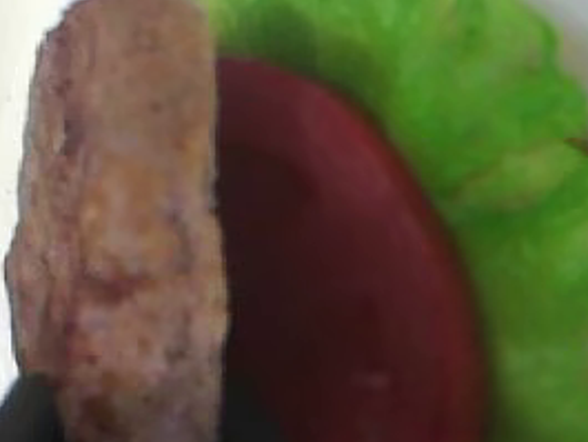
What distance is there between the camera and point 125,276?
0.321 feet

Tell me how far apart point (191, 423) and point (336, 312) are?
4.1 cm

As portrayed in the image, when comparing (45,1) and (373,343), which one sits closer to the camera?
(373,343)

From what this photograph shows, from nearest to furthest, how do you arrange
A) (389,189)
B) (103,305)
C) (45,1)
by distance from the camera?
(103,305), (389,189), (45,1)

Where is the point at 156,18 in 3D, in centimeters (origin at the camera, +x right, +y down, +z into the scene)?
(-1.4, -2.1, 10.9)

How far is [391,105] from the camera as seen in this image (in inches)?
5.54

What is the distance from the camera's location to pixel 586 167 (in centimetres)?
12.5

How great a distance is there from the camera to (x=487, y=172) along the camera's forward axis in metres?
0.132

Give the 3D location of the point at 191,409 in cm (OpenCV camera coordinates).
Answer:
(-0.9, 1.7, 9.9)

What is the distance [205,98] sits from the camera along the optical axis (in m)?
0.108

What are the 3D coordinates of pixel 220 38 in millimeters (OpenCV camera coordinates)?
(-11, -28, 165)

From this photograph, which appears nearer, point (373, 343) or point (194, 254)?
point (194, 254)

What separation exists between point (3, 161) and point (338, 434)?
0.141 metres

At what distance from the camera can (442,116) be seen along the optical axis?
13.6 centimetres

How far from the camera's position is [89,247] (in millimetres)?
99

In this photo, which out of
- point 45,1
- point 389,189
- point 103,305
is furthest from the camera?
point 45,1

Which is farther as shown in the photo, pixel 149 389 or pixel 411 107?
pixel 411 107

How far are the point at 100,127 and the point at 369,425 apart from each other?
5.5cm

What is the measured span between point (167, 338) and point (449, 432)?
47 mm

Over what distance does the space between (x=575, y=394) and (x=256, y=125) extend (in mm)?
52

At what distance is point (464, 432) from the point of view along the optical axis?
0.131 m

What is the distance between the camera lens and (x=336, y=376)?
5.44 inches
